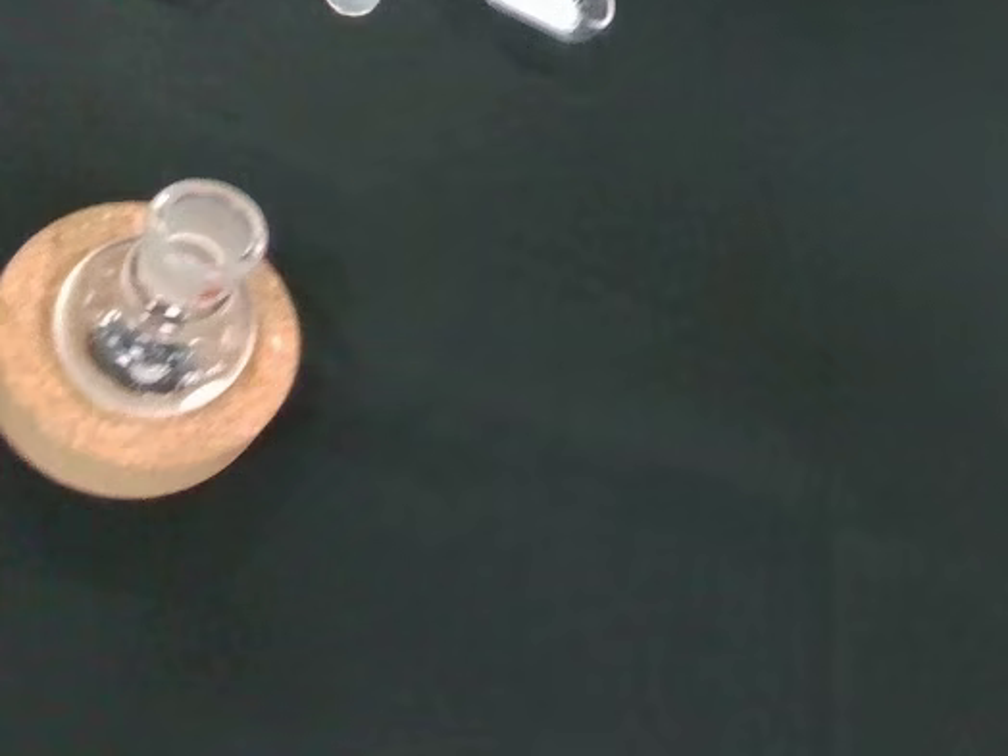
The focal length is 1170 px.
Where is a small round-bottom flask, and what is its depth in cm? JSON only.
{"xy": [151, 322], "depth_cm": 29.9}
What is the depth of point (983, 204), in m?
0.583
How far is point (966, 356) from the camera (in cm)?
53.2
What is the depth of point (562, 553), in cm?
38.9
